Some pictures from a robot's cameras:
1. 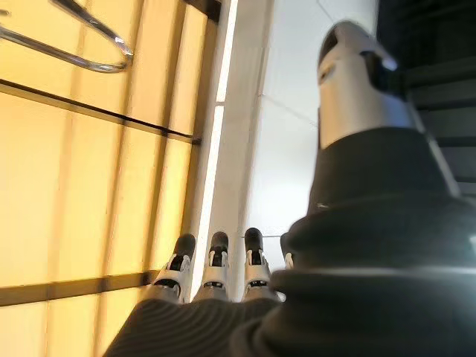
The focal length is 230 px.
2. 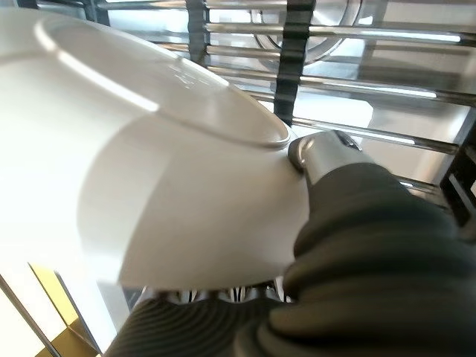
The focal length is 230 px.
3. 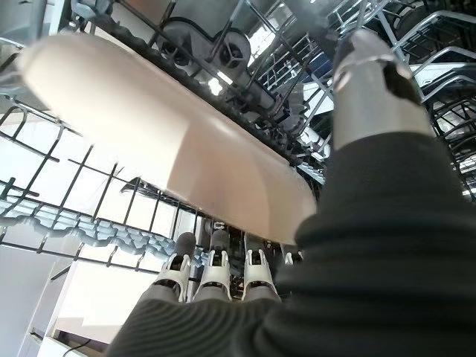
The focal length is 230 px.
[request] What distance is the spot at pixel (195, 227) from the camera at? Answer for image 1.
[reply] The spot at pixel (195, 227) sits about 921 mm away.
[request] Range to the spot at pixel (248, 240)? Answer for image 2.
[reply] I'd say 88 mm.
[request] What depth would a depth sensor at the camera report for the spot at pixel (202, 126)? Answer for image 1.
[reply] The camera is 945 mm from the spot at pixel (202, 126).
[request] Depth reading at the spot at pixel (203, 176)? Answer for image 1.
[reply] Looks like 902 mm.
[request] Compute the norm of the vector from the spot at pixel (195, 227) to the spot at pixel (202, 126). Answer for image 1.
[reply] About 415 mm.
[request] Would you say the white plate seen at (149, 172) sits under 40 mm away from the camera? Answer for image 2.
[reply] No
